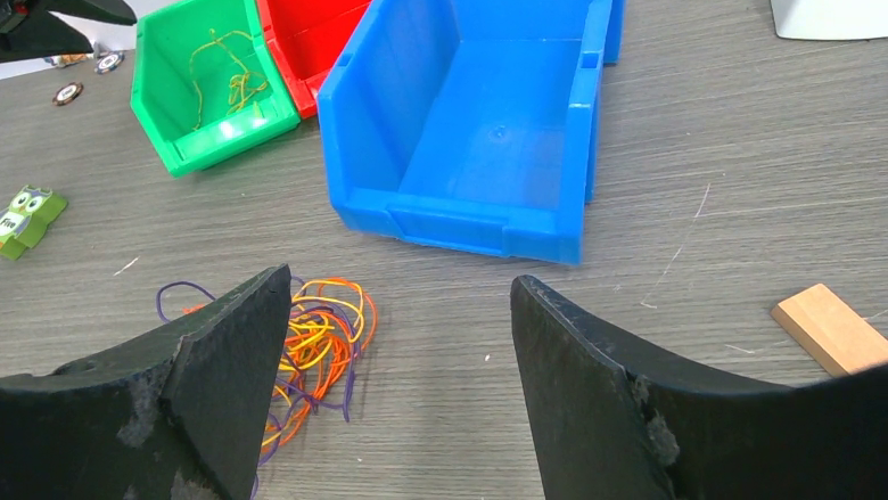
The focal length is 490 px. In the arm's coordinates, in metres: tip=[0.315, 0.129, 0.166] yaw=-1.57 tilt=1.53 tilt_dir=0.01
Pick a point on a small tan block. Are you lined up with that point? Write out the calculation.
Small tan block: at (819, 320)
Going straight down, the gripper lands at: (484, 421)
Offset right in the picture ≈ 0.170 m
Offset up in the picture ≈ 0.031 m
Picture right, in the arm's axes = (cos(yaw), sin(yaw)) = (cos(-1.57), sin(-1.57)) = (0.001, -1.000)
Picture up, in the arm's axes = (-sin(yaw), cos(yaw)) = (1.000, 0.001)
Move = offset right × picture right + offset up × picture up = 0.170 × (0.001, -1.000) + 0.031 × (1.000, 0.001) = (0.031, -0.170) m
Goal = tip + move = (0.315, 0.129) + (0.031, -0.170) = (0.346, -0.041) m
Distance to move = √(0.031² + (-0.170)²) = 0.173 m
Lined up (within 0.02 m)? 0.173 ≥ 0.02, so no
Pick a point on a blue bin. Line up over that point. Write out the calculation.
Blue bin: at (460, 95)
Going straight down, the gripper lands at: (484, 421)
Offset right in the picture ≈ 0.007 m (as if seen from straight overhead; perspective puts the point's pixel left of the landing spot)
Offset up in the picture ≈ 0.259 m
Picture right, in the arm's axes = (cos(yaw), sin(yaw)) = (cos(-1.57), sin(-1.57)) = (0.001, -1.000)
Picture up, in the arm's axes = (-sin(yaw), cos(yaw)) = (1.000, 0.001)
Move = offset right × picture right + offset up × picture up = 0.007 × (0.001, -1.000) + 0.259 × (1.000, 0.001) = (0.259, -0.007) m
Goal = tip + move = (0.315, 0.129) + (0.259, -0.007) = (0.574, 0.122) m
Distance to move = √(0.259² + (-0.007)²) = 0.259 m
Lined up before moving (within 0.02 m)? 0.259 ≥ 0.02, so no
